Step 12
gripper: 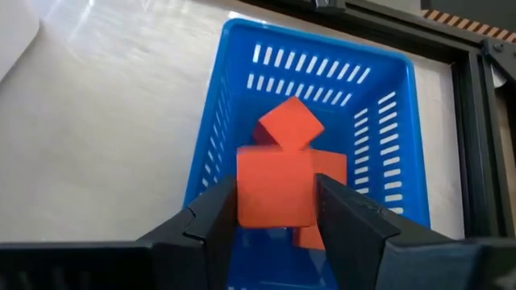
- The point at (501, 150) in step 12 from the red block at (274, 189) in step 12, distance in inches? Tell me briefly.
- roughly 8.6 inches
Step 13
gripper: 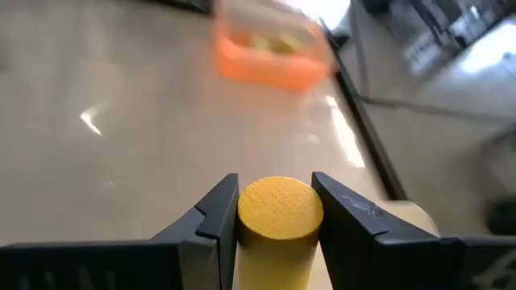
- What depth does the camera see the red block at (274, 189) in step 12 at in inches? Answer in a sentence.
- That's 3.8 inches.
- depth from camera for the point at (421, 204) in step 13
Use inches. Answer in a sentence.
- The point at (421, 204) in step 13 sits about 62.4 inches away.
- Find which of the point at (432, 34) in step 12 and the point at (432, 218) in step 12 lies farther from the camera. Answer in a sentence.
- The point at (432, 34) in step 12, it's more distant.
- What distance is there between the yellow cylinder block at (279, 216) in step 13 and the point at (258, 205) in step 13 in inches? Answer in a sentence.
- I get 0.3 inches.
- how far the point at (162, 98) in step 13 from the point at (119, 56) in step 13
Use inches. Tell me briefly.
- About 3.2 inches, straight-line.
